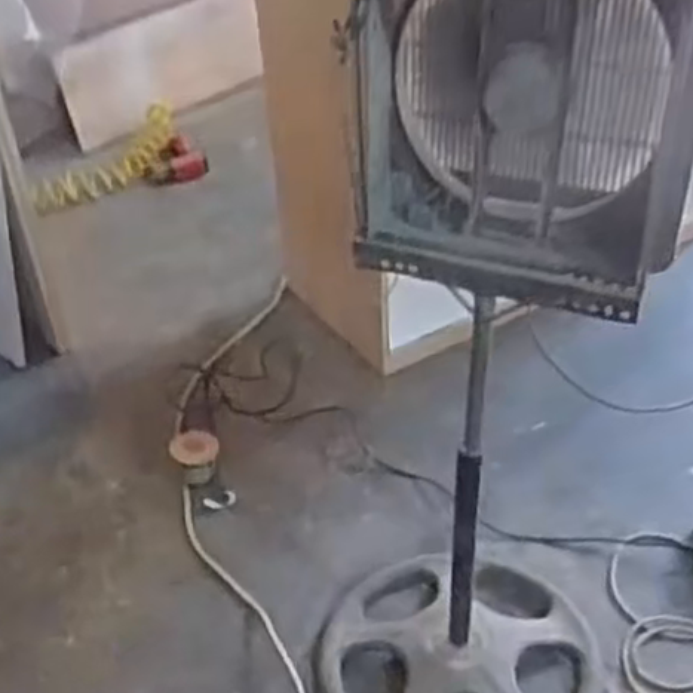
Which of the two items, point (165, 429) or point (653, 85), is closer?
point (653, 85)

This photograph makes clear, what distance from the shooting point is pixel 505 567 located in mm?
1804

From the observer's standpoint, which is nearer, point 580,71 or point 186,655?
point 580,71

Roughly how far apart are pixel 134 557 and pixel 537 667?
780 millimetres

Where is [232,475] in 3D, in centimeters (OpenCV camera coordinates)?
(-24.3, 27.7, 217.2)

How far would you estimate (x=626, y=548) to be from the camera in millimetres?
1907

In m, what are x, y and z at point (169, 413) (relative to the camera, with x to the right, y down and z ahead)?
(-0.386, 0.149, 2.248)

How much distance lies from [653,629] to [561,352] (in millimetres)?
723

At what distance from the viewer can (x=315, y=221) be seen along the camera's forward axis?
91.88 inches

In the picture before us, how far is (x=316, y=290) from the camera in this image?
2369 mm

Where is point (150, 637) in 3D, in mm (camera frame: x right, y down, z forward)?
(-345, 511, 1752)

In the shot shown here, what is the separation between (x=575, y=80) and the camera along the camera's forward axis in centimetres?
118.3

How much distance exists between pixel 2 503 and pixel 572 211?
4.370ft

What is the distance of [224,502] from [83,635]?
0.446 m

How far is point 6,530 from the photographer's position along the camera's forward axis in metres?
1.986

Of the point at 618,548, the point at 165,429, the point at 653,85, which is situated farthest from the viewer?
the point at 165,429

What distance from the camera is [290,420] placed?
2.175m

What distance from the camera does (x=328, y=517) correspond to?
2109mm

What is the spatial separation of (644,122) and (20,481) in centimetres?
143.6

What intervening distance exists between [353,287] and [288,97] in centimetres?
41.7

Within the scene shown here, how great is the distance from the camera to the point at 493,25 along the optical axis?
1.177 metres

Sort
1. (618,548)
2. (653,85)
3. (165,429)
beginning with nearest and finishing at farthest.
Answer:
(653,85) < (618,548) < (165,429)
